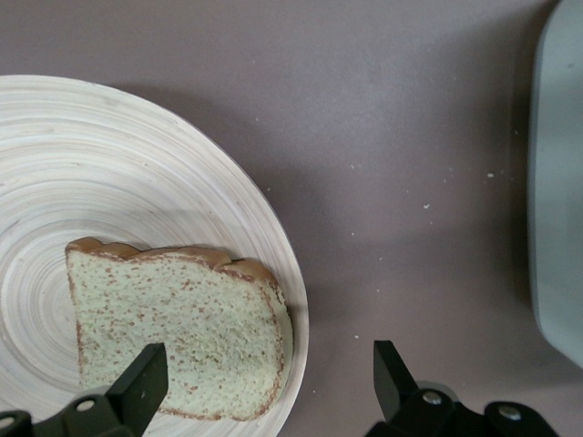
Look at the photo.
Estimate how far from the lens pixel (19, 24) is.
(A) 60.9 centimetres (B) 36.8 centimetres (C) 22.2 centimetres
(C) 22.2 centimetres
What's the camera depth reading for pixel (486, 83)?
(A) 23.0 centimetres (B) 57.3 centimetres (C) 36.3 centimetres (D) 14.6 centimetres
(A) 23.0 centimetres
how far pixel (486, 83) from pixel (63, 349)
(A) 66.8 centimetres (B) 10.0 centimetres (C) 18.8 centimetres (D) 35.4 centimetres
(D) 35.4 centimetres
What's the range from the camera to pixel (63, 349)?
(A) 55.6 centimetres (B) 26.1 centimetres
(B) 26.1 centimetres
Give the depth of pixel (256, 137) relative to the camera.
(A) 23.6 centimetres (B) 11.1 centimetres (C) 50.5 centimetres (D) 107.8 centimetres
(A) 23.6 centimetres
